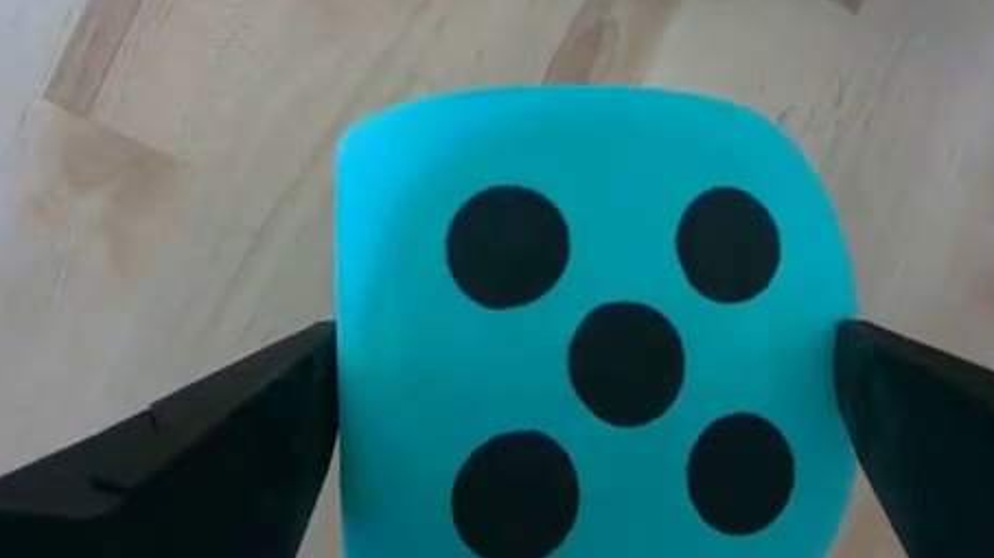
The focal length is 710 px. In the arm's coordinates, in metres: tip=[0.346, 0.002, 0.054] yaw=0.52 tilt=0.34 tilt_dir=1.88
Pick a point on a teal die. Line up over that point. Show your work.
Teal die: at (590, 349)
Going straight down, the gripper lands at: (595, 346)
Offset right in the image ~ -0.002 m
Offset up in the image ~ 0.002 m
Image right, in the arm's axes = (cos(yaw), sin(yaw)) = (cos(0.52), sin(0.52)) = (0.868, 0.497)
Image up, in the arm's axes = (-sin(yaw), cos(yaw)) = (-0.497, 0.868)
Move = offset right * image right + offset up * image up = -0.002 * (0.868, 0.497) + 0.002 * (-0.497, 0.868) = (-0.003, 0.001) m
New position = tip + move = (0.346, 0.002) + (-0.003, 0.001) = (0.343, 0.003) m
Length of the move = sqrt((-0.003)**2 + 0.001**2) = 0.003 m
Lined up before the move (within 0.02 m)? 0.003 < 0.02, so yes
